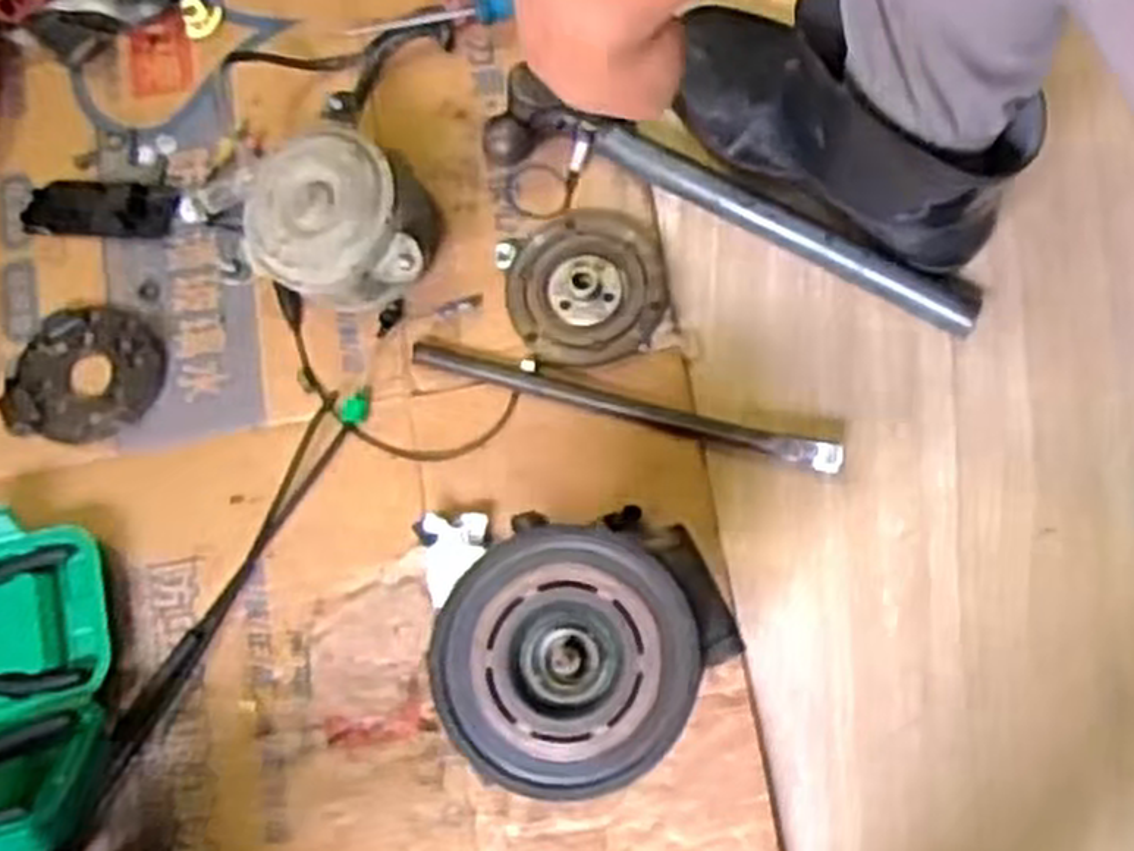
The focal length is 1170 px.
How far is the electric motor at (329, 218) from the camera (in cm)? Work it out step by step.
Endpoints: (240, 218), (440, 218)
True size ~ 12.2 cm
Apparent size = 440 - 240 = 200 px
Depth = focal length * true size / apparent size = 1170 * 12.2 / 200 = 71.4 cm
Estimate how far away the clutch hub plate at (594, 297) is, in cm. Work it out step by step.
Endpoints: (504, 287), (669, 288)
True size ~ 10.4 cm
Apparent size = sqrt((669 - 504)**2 + (288 - 287)**2) = 165 px
Depth = focal length * true size / apparent size = 1170 * 10.4 / 165 = 73.7 cm
